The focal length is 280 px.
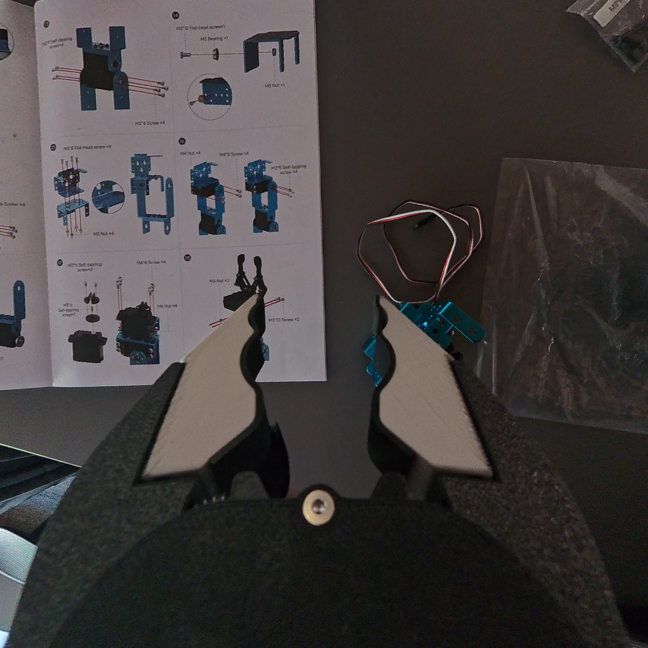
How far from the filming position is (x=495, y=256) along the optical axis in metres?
0.197

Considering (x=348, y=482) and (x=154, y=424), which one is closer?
(x=154, y=424)

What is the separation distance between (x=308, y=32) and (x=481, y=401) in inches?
10.50

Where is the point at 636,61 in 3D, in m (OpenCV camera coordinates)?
(0.208, -0.175, 0.188)

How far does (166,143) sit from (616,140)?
313 millimetres

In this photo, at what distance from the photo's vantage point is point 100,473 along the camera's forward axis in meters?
0.060

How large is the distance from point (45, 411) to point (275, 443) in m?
0.181

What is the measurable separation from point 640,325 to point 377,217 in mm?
192

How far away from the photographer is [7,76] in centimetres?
20.8

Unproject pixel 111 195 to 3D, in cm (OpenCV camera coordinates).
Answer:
(-15.7, -9.6, 20.9)

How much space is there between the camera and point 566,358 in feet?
0.639

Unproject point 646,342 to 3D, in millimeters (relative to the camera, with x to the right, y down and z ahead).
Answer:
(218, 13, 191)

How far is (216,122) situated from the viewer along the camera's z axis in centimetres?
20.6

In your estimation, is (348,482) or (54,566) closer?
(54,566)

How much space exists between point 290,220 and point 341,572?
0.199 meters

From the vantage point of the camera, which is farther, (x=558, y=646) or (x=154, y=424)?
(x=154, y=424)

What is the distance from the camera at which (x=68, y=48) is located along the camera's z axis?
8.17 inches

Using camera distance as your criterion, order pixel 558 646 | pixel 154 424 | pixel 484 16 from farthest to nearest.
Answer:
pixel 484 16, pixel 154 424, pixel 558 646

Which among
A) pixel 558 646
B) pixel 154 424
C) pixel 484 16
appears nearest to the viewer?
pixel 558 646

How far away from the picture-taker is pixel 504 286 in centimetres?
19.7

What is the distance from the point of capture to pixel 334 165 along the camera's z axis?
0.203 meters

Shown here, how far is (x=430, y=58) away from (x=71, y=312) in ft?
1.044

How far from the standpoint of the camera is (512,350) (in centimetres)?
19.7
